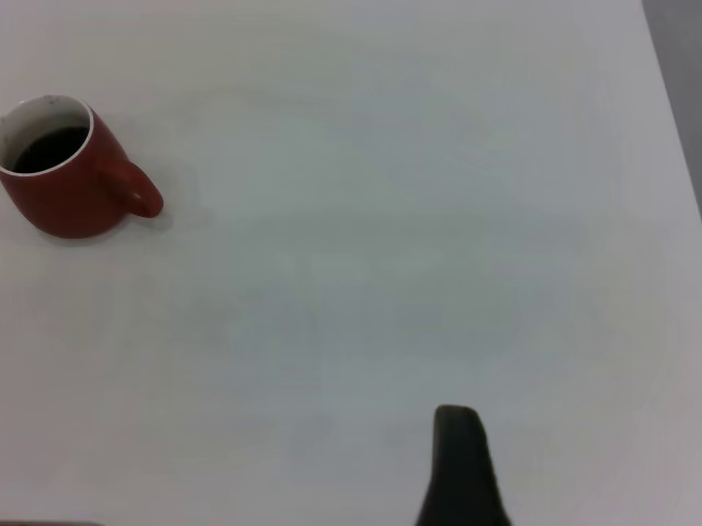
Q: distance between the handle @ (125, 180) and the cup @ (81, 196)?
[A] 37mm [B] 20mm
[A] 37mm
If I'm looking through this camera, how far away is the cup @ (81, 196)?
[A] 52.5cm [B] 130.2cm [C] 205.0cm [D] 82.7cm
[A] 52.5cm
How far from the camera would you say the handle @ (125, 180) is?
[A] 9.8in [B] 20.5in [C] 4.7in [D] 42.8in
[B] 20.5in
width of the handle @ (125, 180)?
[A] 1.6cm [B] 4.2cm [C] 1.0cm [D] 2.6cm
[D] 2.6cm
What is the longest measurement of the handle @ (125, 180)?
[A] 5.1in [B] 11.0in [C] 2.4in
[C] 2.4in
